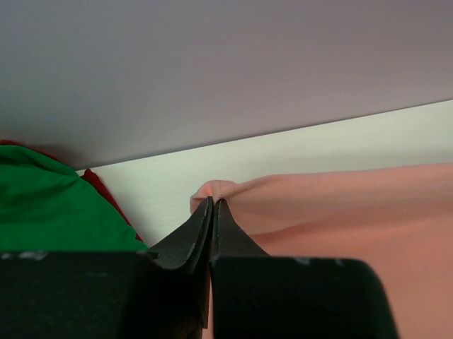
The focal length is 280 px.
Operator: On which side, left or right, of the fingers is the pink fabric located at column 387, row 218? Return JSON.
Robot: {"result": "right"}
